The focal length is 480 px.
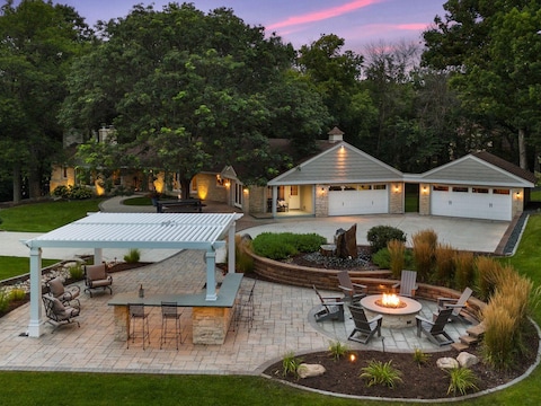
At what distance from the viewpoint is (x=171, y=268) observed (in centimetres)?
1624

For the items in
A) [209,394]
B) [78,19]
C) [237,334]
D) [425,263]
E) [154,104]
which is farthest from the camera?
[78,19]

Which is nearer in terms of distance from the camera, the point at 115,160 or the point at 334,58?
the point at 115,160

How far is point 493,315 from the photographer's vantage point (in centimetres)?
878

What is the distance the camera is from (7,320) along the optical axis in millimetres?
11050

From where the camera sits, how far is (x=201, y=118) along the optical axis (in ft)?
76.2

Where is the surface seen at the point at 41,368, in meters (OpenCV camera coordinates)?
(-4.14, 2.98, 8.62)

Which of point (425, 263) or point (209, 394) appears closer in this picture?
point (209, 394)

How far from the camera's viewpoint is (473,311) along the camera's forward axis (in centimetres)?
1125

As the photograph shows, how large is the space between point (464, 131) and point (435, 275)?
2749cm

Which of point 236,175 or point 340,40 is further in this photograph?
point 340,40

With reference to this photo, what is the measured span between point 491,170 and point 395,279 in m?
15.3

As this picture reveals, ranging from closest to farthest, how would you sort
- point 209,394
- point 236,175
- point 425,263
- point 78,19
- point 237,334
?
point 209,394, point 237,334, point 425,263, point 236,175, point 78,19

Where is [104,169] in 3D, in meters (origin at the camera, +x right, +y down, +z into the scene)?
(-8.90, -1.78, 25.62)

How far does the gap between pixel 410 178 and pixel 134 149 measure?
1637cm

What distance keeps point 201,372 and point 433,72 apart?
37.9 meters

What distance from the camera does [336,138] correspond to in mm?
30083

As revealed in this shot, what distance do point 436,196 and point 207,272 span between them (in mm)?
21189

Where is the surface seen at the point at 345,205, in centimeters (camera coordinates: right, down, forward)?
(447, 17, 2887)

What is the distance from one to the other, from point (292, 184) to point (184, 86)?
27.1 feet

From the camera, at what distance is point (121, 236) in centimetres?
1060

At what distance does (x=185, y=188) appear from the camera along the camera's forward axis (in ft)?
89.3

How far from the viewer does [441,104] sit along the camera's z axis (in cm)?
3738
